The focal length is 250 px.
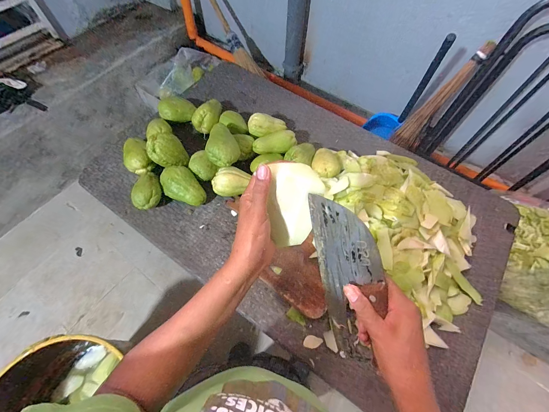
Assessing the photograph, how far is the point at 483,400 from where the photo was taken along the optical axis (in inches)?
45.14

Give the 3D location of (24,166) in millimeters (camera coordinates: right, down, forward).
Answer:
(-1292, -205, 1304)

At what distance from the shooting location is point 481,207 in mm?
761

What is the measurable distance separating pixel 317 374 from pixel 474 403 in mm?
1109

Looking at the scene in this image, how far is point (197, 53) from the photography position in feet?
4.64

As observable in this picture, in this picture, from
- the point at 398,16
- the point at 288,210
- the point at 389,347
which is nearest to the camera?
the point at 389,347

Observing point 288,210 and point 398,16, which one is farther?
point 398,16

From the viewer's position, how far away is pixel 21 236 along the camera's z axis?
1.42 m

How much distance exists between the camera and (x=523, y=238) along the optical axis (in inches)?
37.84

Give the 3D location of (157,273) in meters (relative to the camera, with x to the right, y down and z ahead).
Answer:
(-0.633, 0.363, 1.365)

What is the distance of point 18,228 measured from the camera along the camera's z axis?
1414 mm

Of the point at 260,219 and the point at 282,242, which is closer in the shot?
the point at 260,219

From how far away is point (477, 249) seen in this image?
2.389 ft

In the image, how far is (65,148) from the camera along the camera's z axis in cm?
142.1

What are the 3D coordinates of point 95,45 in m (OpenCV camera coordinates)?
(-1.119, -1.004, 1.580)

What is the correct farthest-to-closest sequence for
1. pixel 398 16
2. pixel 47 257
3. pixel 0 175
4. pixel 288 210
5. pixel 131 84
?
pixel 131 84
pixel 47 257
pixel 0 175
pixel 398 16
pixel 288 210

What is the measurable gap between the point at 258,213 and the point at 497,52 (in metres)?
1.10

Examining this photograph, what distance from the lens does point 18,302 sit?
4.105ft

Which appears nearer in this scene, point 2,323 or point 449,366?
point 449,366

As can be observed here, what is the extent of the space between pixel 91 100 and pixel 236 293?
5.371ft

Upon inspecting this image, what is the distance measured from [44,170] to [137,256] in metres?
0.70

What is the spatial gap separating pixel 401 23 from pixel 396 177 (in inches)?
35.05

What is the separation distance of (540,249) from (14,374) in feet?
5.79
